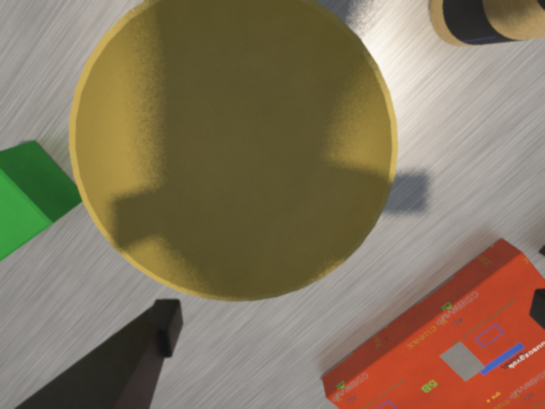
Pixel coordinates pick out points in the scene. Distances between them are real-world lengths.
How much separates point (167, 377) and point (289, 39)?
247mm

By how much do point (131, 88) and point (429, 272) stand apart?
0.22 metres

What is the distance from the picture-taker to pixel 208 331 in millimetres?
270

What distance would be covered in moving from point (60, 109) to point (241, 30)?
0.372 ft

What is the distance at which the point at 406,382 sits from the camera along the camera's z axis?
0.26 meters

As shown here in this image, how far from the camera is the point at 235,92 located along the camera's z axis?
8.34 inches

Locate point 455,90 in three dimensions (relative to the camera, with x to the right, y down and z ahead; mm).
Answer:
(107, -66, 220)

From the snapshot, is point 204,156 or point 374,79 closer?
point 374,79

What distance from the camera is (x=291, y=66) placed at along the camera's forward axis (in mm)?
202

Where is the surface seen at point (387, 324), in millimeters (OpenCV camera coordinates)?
(83, 87, 274)

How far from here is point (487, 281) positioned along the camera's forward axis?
239 millimetres

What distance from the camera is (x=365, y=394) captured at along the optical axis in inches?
10.51

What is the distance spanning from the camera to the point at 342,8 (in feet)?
0.67

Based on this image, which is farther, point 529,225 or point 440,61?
point 529,225

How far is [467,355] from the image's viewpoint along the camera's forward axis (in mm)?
259

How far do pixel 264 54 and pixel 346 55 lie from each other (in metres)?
0.04

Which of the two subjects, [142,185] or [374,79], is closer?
[374,79]
